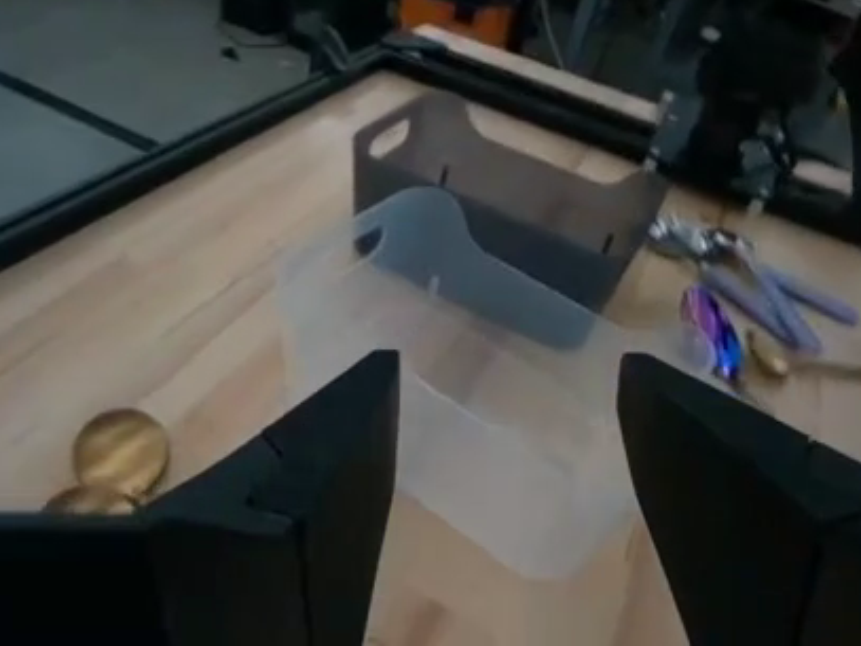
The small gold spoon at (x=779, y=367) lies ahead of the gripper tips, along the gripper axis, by 31.4 cm.
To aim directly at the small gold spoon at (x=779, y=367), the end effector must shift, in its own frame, down.
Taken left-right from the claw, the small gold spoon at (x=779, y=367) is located 20.6 cm to the right.
